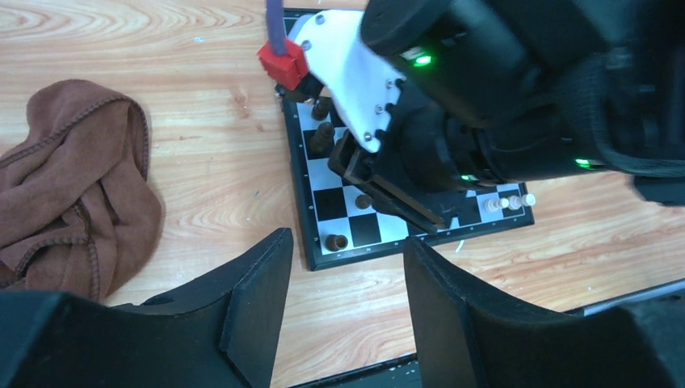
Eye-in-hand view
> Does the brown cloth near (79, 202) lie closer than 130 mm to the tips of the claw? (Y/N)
N
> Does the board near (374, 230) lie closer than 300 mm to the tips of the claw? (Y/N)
Y
